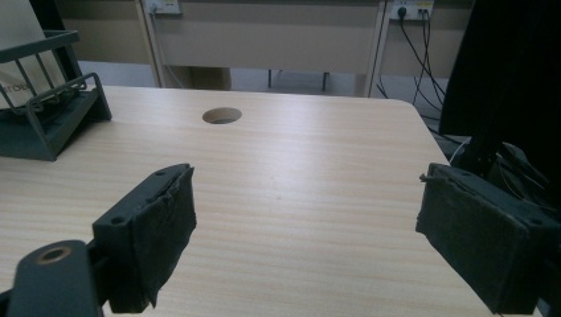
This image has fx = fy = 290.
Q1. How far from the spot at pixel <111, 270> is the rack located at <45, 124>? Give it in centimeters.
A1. 31.2 cm

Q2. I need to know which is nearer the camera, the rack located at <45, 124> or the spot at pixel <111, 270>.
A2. the spot at pixel <111, 270>

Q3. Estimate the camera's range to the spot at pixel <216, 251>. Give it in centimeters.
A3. 19.2 cm

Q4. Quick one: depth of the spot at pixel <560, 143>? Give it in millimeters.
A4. 999 mm

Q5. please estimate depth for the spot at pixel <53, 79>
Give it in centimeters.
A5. 28.7 cm

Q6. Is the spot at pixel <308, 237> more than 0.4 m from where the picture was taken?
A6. no

